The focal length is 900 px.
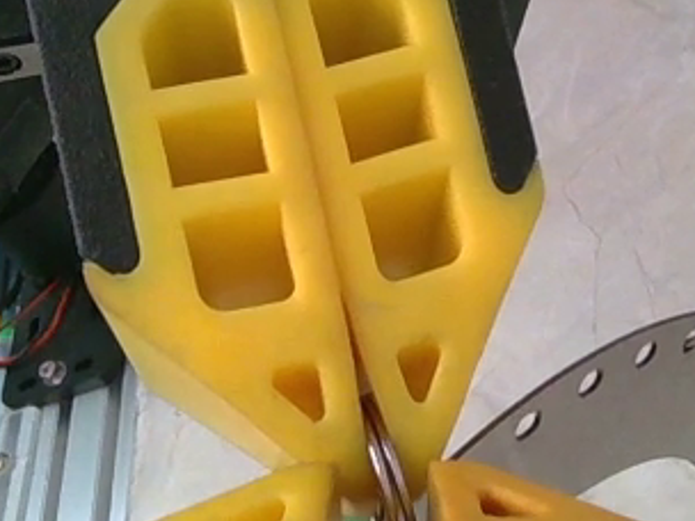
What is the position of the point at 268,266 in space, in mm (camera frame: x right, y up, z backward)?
(-9, 0, -100)

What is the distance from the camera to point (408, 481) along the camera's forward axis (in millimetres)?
95

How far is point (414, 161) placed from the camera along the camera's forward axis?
0.096 metres

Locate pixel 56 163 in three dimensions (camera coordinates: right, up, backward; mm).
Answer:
(-152, 51, -470)

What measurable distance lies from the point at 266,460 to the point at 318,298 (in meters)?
0.021

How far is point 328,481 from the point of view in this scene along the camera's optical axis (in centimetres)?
8.9

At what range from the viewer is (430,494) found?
0.288 ft

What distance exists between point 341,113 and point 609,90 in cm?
36.6

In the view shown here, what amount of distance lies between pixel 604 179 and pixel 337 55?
325 mm

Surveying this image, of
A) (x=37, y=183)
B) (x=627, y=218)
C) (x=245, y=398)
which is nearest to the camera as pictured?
(x=245, y=398)

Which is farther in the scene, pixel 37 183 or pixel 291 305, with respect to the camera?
pixel 37 183

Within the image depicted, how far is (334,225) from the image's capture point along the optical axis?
95 mm

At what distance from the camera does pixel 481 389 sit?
373 mm

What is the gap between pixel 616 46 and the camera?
1.462 feet

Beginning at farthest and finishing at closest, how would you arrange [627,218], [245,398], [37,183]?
[37,183] > [627,218] > [245,398]

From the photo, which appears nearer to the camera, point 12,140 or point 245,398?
point 245,398

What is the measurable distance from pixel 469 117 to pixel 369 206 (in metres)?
0.015

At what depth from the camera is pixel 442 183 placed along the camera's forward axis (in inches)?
3.84

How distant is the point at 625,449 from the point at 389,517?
6.2 centimetres

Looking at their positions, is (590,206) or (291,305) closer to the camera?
(291,305)

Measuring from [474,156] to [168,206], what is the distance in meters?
0.033

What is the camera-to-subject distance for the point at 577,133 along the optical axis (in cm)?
42.6

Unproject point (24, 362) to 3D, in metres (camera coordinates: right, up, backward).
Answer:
(-0.169, -0.052, -0.479)
